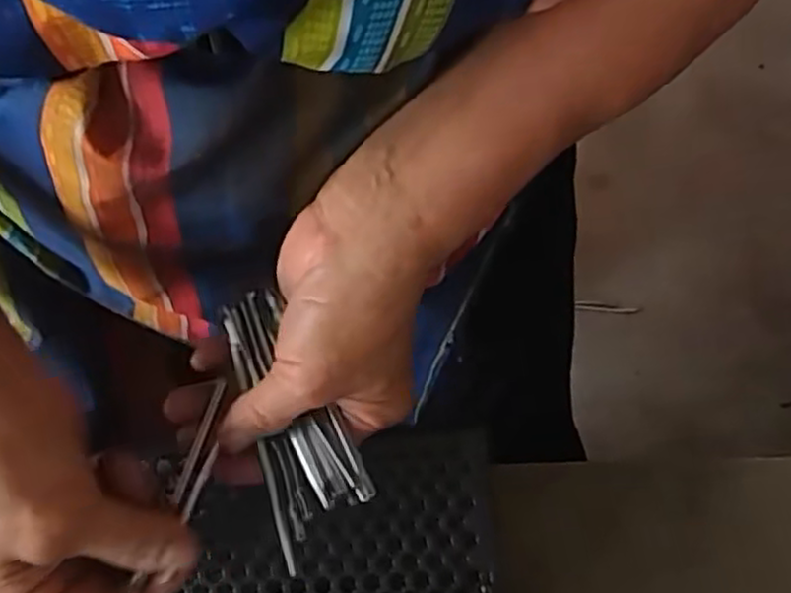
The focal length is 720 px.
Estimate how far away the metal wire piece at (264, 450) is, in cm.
32.4
